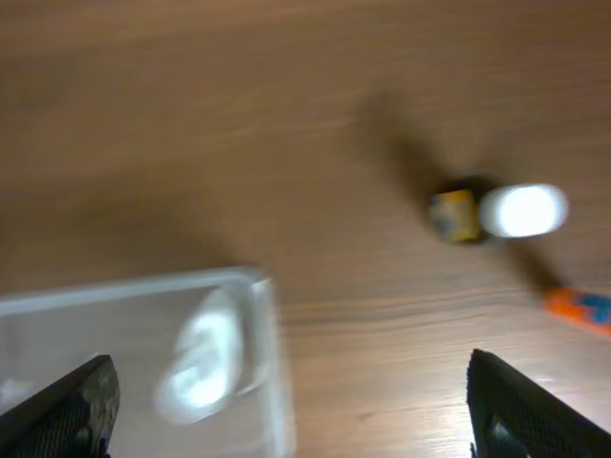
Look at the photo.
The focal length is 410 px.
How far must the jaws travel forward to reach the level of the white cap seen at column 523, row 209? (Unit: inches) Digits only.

5.8

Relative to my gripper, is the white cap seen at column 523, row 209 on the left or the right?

right

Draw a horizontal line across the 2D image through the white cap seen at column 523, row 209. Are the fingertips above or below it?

below

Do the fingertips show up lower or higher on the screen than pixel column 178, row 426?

higher

